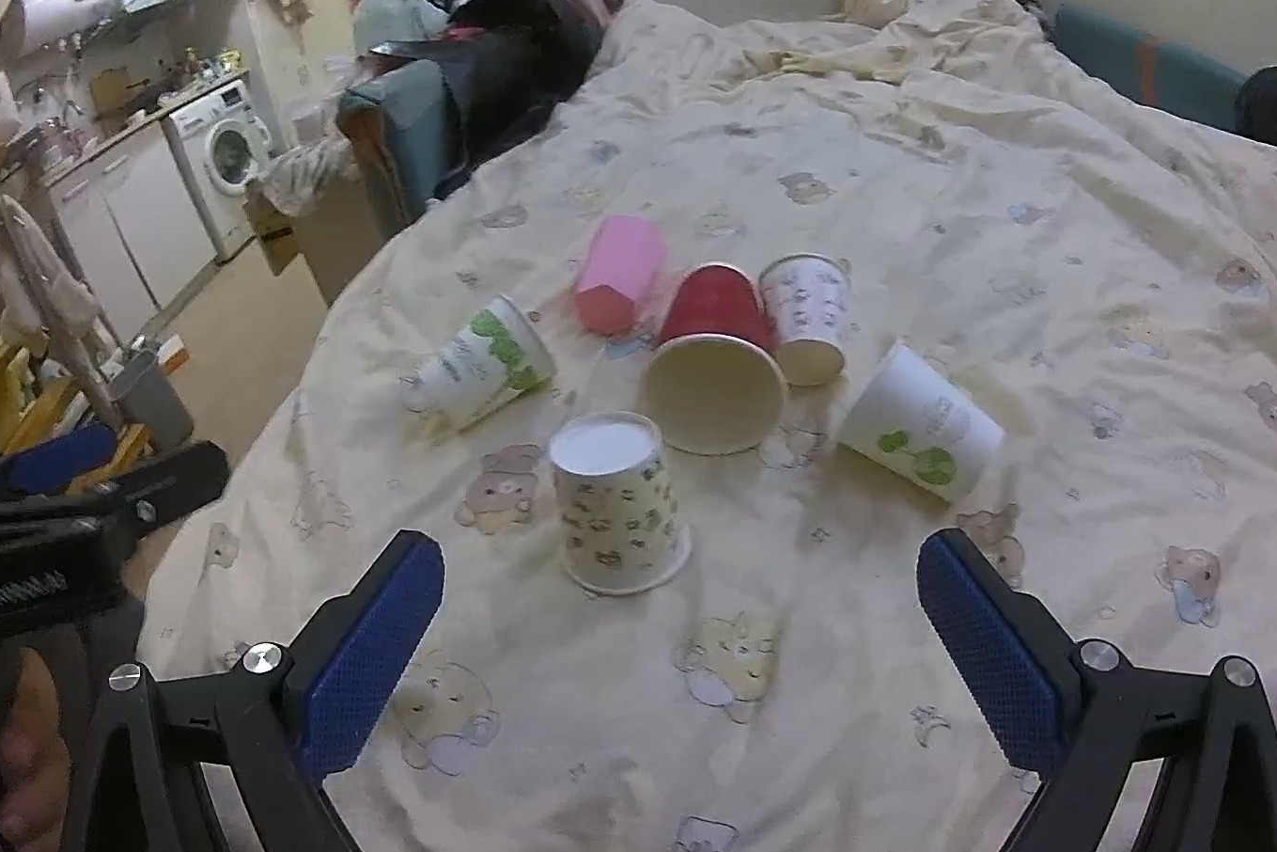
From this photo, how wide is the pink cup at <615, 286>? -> 0.06 m
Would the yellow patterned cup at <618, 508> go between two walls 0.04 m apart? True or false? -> False
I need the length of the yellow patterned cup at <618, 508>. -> 0.09 m
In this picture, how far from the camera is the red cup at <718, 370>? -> 0.32 m
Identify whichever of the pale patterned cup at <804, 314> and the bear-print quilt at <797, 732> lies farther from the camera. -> The pale patterned cup
